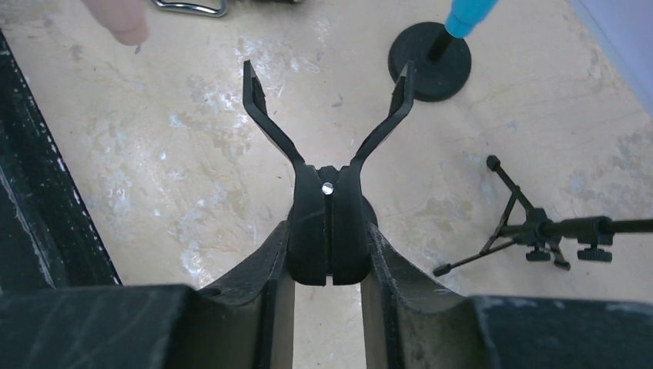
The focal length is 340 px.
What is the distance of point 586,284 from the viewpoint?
414mm

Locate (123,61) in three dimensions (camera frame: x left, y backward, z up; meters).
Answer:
(0.272, -0.430, 0.167)

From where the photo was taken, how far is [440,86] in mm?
428

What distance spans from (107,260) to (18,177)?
148 millimetres

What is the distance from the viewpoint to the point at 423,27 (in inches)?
17.32

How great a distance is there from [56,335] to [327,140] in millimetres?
400

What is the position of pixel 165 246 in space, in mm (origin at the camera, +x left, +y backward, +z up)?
(201, -398, -69)

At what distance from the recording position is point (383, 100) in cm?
43.8

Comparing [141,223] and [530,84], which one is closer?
[141,223]

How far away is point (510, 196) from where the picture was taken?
426 millimetres

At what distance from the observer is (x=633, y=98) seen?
45.6cm

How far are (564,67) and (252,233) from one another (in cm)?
47.6

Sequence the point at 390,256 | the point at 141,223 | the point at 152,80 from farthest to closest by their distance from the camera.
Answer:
the point at 152,80
the point at 141,223
the point at 390,256

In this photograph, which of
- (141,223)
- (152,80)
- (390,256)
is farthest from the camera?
(152,80)

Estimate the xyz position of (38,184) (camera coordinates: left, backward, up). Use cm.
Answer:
(35.5, -39.8, 0.5)

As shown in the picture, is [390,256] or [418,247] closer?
[390,256]

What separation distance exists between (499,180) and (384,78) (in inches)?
7.87

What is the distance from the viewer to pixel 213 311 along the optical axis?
4.6cm

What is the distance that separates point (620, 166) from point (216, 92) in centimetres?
54.1

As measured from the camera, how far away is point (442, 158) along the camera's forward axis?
0.43 metres

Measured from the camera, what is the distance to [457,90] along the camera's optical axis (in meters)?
0.43

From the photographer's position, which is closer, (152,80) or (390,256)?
(390,256)

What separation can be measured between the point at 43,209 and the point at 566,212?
2.122ft
